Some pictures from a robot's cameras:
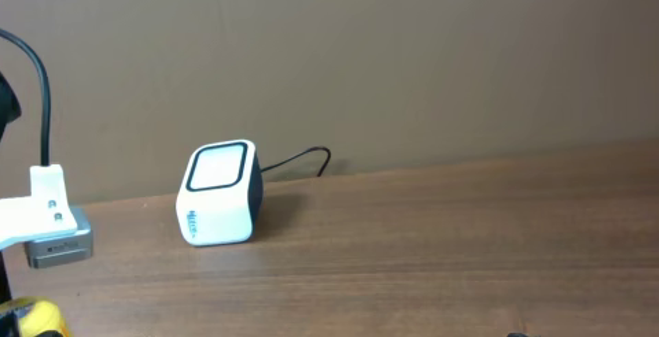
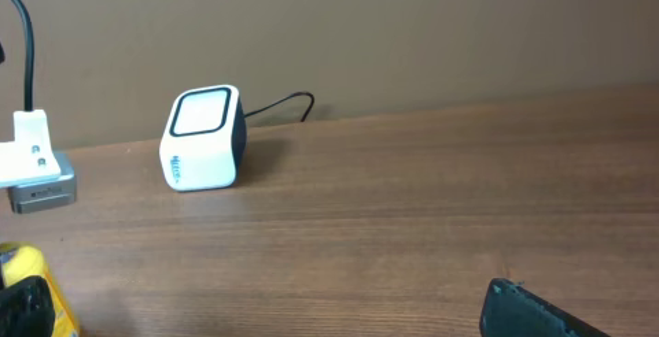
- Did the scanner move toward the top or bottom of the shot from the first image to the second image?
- Top.
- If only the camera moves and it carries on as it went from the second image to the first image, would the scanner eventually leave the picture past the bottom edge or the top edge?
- The bottom edge.
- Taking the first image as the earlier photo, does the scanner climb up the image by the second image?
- Yes.
